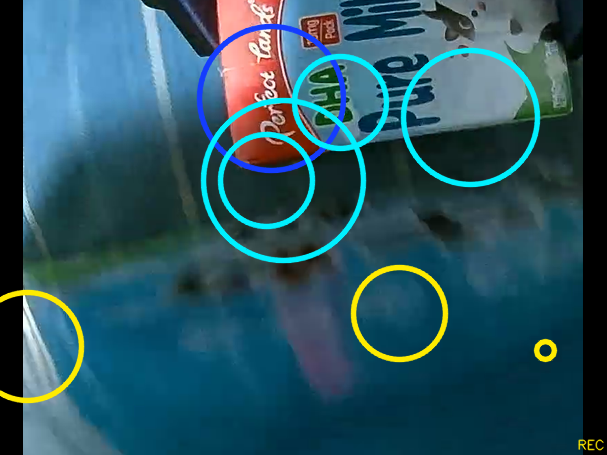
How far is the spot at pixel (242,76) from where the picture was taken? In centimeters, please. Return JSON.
{"result_cm": 10.0}
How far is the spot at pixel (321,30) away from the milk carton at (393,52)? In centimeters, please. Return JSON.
{"result_cm": 1.9}
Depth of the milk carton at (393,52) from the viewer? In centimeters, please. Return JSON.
{"result_cm": 9.6}
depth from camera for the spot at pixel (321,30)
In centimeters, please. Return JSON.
{"result_cm": 9.5}
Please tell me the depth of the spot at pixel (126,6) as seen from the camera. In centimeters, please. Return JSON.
{"result_cm": 11.5}
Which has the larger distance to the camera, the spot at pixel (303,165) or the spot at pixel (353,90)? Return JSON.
{"result": "spot at pixel (303,165)"}
